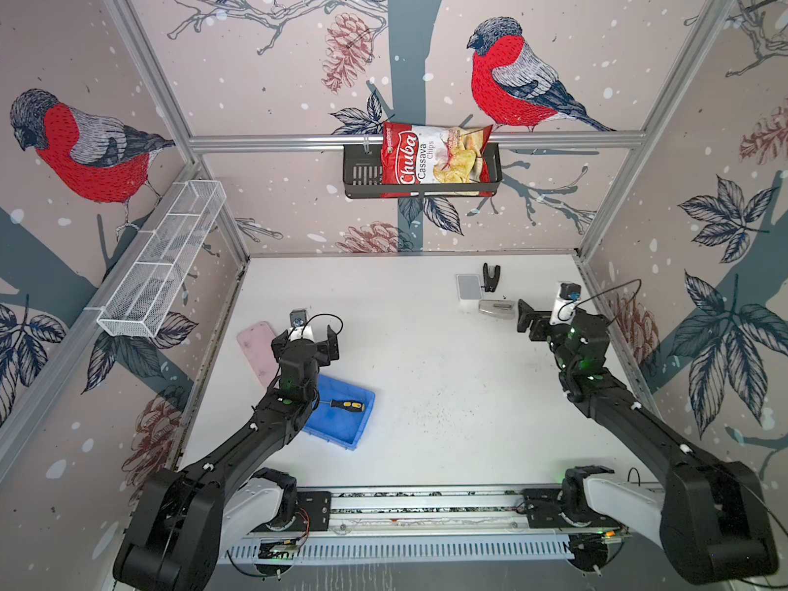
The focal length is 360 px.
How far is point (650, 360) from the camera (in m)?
0.965
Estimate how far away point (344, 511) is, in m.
0.758
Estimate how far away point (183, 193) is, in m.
0.891
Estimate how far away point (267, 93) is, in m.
0.880
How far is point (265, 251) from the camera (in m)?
1.261
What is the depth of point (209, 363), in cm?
103.0
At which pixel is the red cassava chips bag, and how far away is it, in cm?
(412, 153), 89.2 cm
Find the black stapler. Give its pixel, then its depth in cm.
(490, 282), 113.1 cm
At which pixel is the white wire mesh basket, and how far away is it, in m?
(163, 252), 0.809 m
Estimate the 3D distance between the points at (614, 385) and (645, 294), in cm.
49.2
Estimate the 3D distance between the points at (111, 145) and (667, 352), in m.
1.349
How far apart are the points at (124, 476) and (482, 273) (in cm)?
105.0
